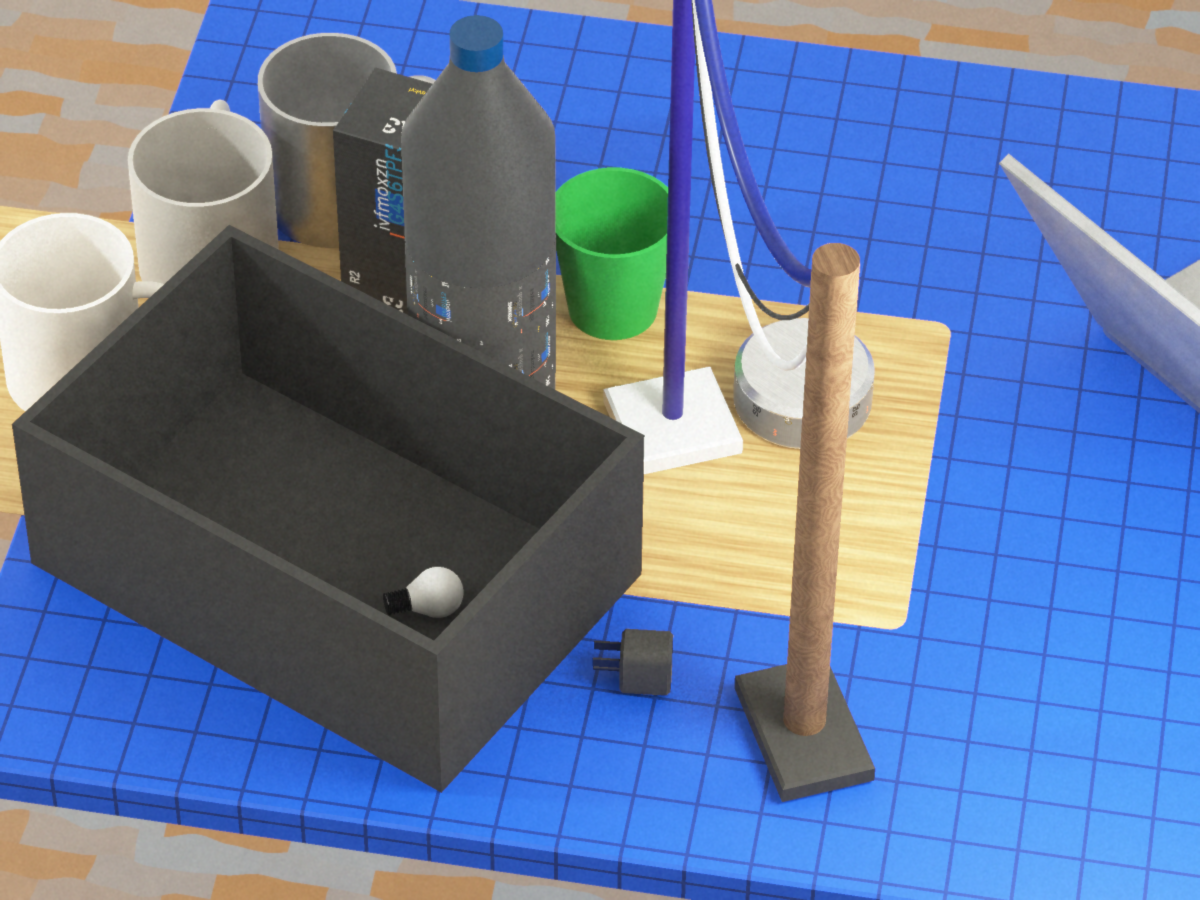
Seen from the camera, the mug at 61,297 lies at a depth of 2.56 m.
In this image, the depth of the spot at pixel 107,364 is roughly 2.41 m.
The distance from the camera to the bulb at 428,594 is 2.40 m.
